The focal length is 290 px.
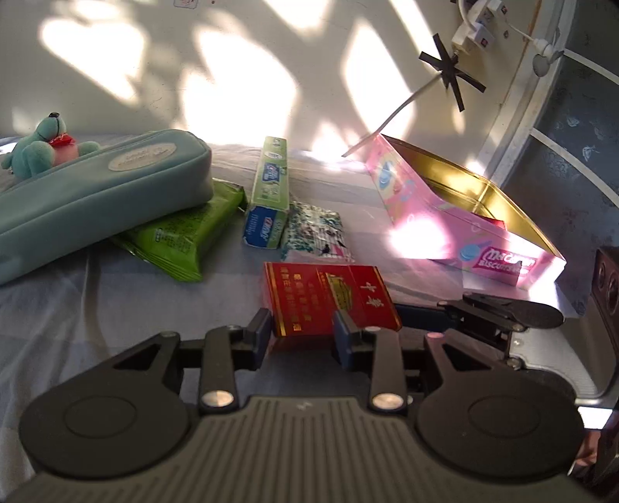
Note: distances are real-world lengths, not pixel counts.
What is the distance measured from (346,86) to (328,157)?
0.126 metres

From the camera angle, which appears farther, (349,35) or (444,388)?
(349,35)

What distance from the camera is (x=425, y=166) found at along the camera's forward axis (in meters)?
0.513

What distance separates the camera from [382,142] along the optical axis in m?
0.430

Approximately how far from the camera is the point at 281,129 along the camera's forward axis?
431 millimetres

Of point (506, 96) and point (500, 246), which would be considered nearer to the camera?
point (500, 246)

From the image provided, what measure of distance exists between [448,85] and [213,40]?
44.3 cm

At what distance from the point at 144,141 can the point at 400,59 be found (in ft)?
1.414

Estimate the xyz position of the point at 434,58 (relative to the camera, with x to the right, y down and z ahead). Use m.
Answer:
(0.242, -0.352, 0.403)

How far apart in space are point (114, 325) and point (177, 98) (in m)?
0.337

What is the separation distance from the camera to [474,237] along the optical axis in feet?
0.892

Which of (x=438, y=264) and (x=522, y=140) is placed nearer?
(x=438, y=264)

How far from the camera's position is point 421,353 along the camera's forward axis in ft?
0.285

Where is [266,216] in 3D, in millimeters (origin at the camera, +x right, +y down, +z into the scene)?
(-26, -25, 208)

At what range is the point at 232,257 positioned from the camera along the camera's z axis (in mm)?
209

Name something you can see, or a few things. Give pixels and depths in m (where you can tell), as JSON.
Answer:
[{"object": "patterned tissue pack", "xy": [315, 232], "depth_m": 0.225}, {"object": "light blue pencil case", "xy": [97, 193], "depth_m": 0.138}, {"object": "green toothpaste box", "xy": [271, 193], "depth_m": 0.220}, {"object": "small plush toy", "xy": [42, 147]}, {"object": "green wipes pack", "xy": [185, 232], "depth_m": 0.179}, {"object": "open pink biscuit tin", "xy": [464, 228], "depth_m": 0.267}]

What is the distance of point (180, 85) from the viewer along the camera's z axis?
0.329 metres

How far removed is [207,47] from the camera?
304 millimetres
